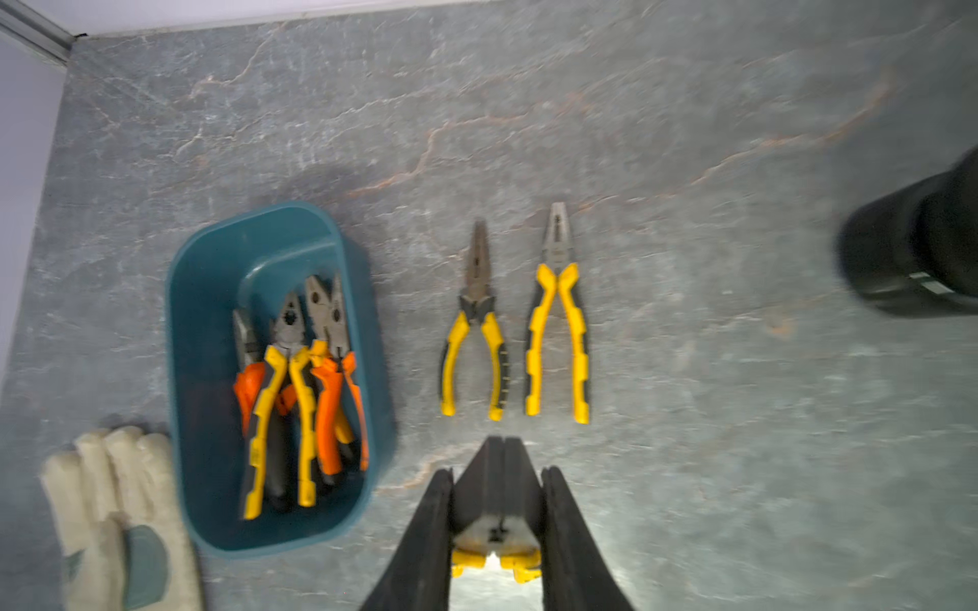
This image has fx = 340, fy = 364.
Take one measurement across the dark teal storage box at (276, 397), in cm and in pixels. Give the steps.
True size ≈ 25.0 cm
Edge pixels: (250, 213), (298, 546)
Size in pixels = √((298 − 250)² + (546 − 213)²) = 336 px
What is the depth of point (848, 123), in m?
0.292
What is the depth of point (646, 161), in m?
0.312
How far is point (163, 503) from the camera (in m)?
0.321
